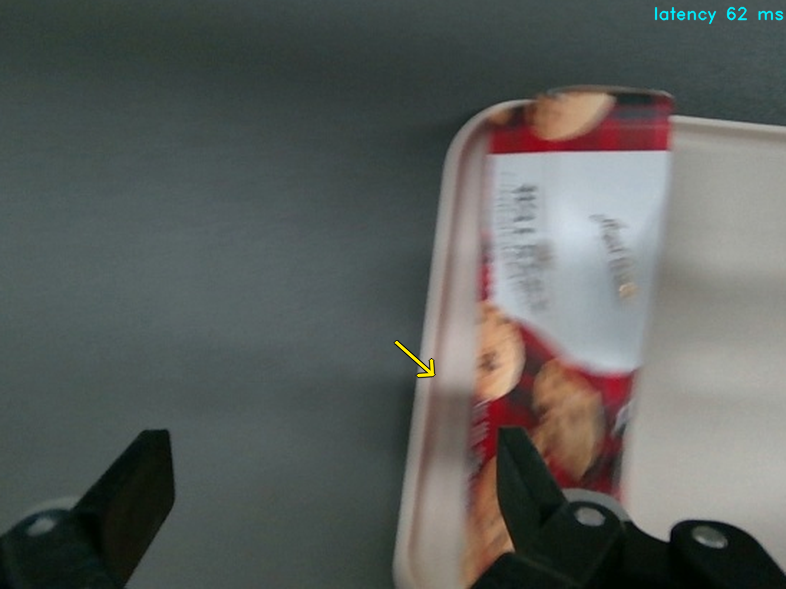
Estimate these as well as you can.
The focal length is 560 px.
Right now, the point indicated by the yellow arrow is 0.129 m from the gripper tips.
